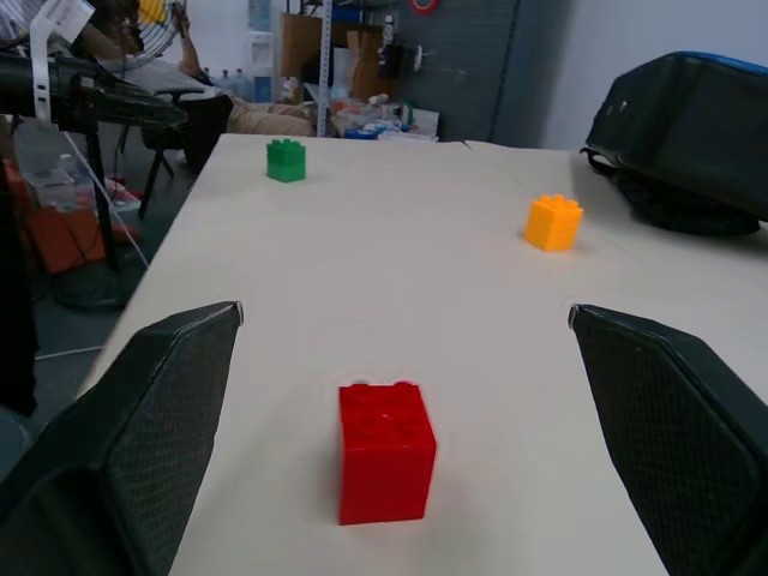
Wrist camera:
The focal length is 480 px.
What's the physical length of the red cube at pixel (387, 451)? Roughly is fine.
About 5 centimetres.
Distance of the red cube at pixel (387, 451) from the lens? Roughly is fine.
About 16 centimetres.
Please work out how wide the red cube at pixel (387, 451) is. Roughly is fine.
About 3 centimetres.
